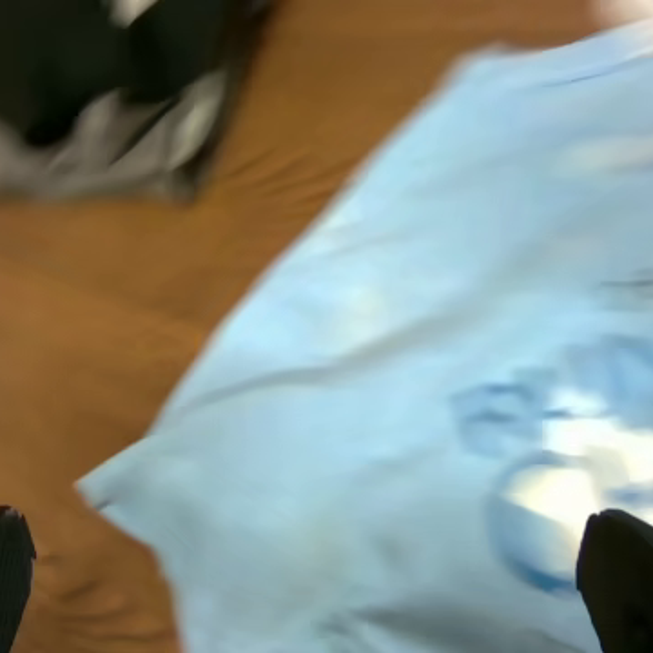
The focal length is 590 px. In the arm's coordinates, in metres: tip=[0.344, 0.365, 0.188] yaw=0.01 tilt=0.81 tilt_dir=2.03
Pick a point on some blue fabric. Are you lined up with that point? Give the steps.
Blue fabric: at (561, 334)
Going straight down, the gripper lands at: (485, 513)
Error right in the image: about 0.041 m
Error up in the image: about 0.079 m
Image right, in the arm's axes = (cos(yaw), sin(yaw)) = (cos(0.01), sin(0.01)) = (1.000, 0.010)
Image up, in the arm's axes = (-sin(yaw), cos(yaw)) = (-0.010, 1.000)
Move = error right * image right + error up * image up = 0.041 * (1.000, 0.010) + 0.079 * (-0.010, 1.000) = (0.040, 0.079) m
Goal = tip + move = (0.344, 0.365) + (0.040, 0.079) = (0.384, 0.444) m
Distance to move = sqrt(0.040^2 + 0.079^2) = 0.089 m
Lined up (within 0.02 m)? 0.089 >= 0.02, so no
